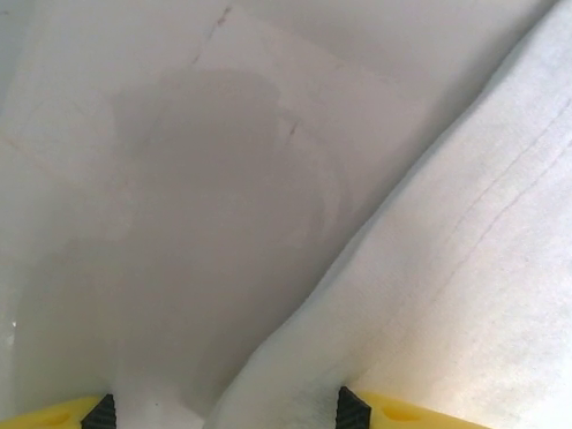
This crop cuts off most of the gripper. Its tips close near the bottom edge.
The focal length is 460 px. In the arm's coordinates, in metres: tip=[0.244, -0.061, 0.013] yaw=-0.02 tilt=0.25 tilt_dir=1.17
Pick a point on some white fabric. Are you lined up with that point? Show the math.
White fabric: at (450, 310)
Spot straight below the gripper: (226, 414)
Error right in the picture: about 0.045 m
Error up in the picture: about 0.021 m
Picture right, in the arm's axes = (cos(yaw), sin(yaw)) = (cos(-0.02), sin(-0.02)) = (1.000, -0.020)
Picture up, in the arm's axes = (-sin(yaw), cos(yaw)) = (0.020, 1.000)
Move = error right * picture right + error up * picture up = 0.045 * (1.000, -0.020) + 0.021 * (0.020, 1.000) = (0.045, 0.020) m
New position = tip + move = (0.244, -0.061) + (0.045, 0.020) = (0.289, -0.041) m
Length of the move = sqrt(0.045^2 + 0.020^2) = 0.049 m
Lined up (within 0.02 m)? 0.049 >= 0.02, so no
